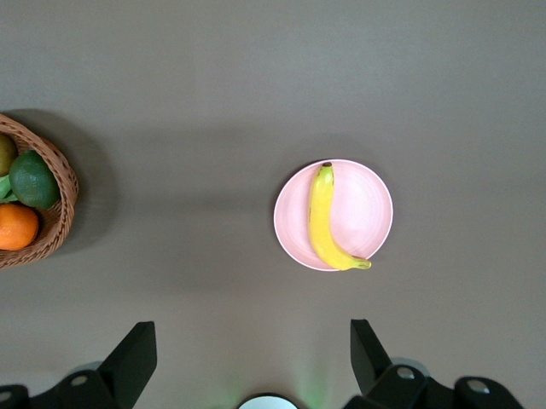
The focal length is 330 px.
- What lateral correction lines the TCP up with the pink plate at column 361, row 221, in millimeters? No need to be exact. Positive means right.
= 164
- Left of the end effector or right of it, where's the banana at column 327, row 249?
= right
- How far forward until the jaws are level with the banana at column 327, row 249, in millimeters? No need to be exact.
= 384
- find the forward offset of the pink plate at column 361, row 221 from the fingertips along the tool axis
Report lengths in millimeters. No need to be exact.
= 407
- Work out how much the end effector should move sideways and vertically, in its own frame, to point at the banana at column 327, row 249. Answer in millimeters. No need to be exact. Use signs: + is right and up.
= 102, -58
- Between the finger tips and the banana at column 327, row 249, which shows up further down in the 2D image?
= the finger tips
